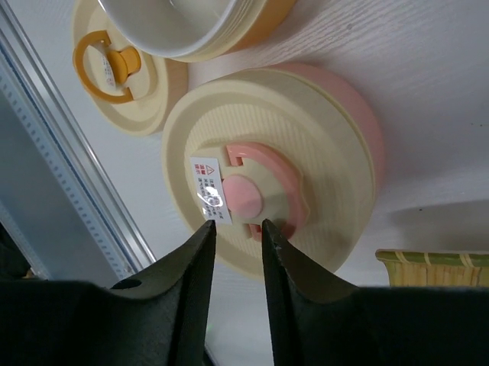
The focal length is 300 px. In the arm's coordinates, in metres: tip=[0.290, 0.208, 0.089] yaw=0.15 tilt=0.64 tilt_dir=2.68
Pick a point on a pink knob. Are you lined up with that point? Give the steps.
Pink knob: pixel (251, 194)
Going straight down, the gripper lands at: (247, 215)
Gap right in the picture ≈ 0.002 m
Gap up in the picture ≈ 0.014 m
Picture right, in the arm's axes = (cos(yaw), sin(yaw)) = (cos(0.15), sin(0.15)) = (0.989, 0.149)
Picture up, in the arm's axes = (-sin(yaw), cos(yaw)) = (-0.149, 0.989)
Move = gap right × picture right + gap up × picture up = 0.002 × (0.989, 0.149) + 0.014 × (-0.149, 0.989) = (0.000, 0.014) m
New position = tip + move = (0.290, 0.208) + (0.000, 0.014) = (0.290, 0.222) m
Length of the move = √(0.000² + 0.014²) = 0.014 m
Lined up (within 0.02 m)? 0.014 < 0.02, so yes
